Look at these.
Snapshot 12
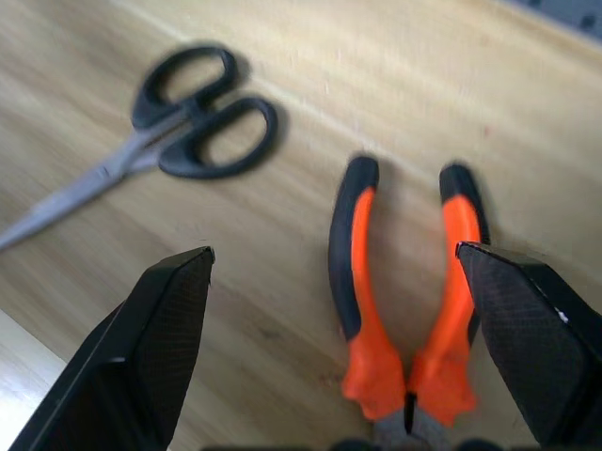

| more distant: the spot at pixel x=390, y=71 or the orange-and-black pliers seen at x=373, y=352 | The spot at pixel x=390, y=71. |
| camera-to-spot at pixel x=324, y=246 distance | 6.0 inches. |
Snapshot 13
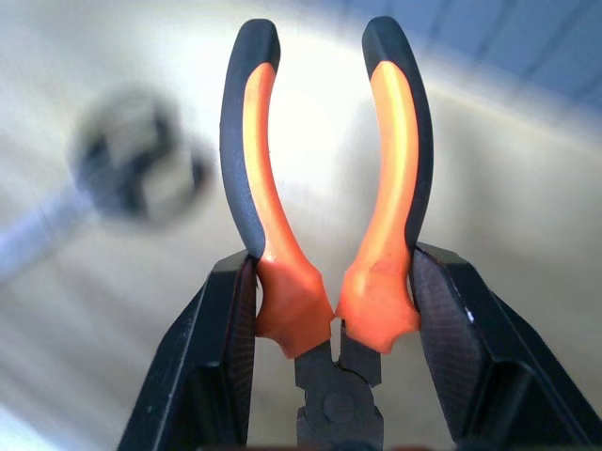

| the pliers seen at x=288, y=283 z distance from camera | 3.3 inches. |
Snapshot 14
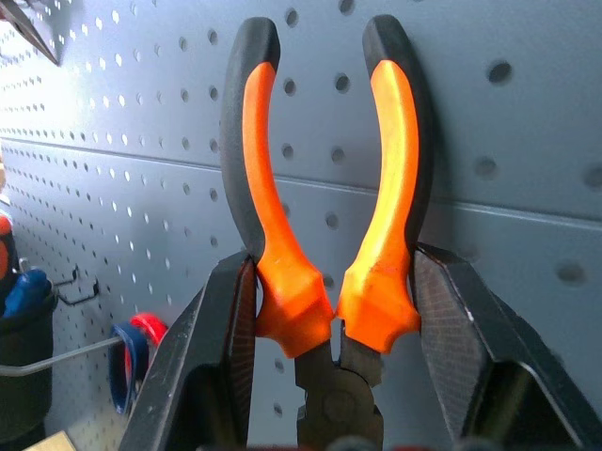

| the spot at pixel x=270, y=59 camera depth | 3.5 inches. |
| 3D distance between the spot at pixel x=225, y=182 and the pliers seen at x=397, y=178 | 1.6 inches. |
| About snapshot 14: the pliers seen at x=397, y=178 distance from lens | 3.5 inches. |
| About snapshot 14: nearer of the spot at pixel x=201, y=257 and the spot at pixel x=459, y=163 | The spot at pixel x=459, y=163. |
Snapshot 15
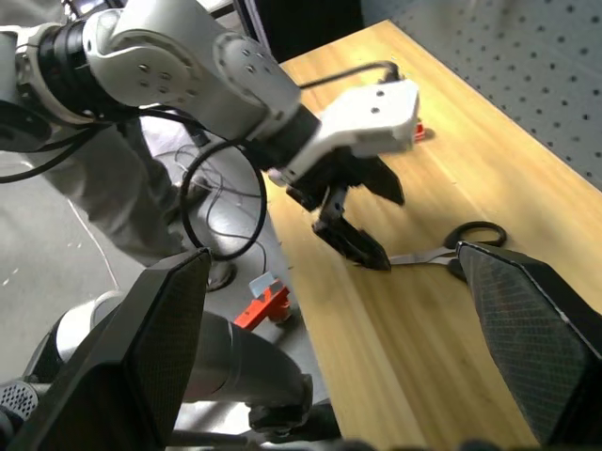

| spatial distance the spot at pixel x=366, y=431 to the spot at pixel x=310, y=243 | 7.0 inches. |
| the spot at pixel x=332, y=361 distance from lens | 12.1 inches. |
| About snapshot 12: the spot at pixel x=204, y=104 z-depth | 6.7 inches. |
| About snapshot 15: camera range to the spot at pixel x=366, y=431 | 10.6 inches. |
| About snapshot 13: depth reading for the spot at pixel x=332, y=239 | 7.2 inches. |
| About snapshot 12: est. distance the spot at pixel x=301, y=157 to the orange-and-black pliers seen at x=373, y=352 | 3.4 inches. |
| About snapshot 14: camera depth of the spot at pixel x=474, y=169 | 4.1 inches. |
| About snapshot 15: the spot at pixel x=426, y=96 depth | 18.4 inches. |
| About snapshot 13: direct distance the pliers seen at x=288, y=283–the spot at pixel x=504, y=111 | 6.9 inches. |
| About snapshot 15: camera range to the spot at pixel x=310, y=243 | 15.0 inches. |
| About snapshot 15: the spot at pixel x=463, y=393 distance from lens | 10.5 inches. |
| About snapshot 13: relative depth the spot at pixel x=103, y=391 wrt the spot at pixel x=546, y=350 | 3.8 inches. |
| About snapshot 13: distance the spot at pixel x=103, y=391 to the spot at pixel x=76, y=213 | 3.5 inches. |
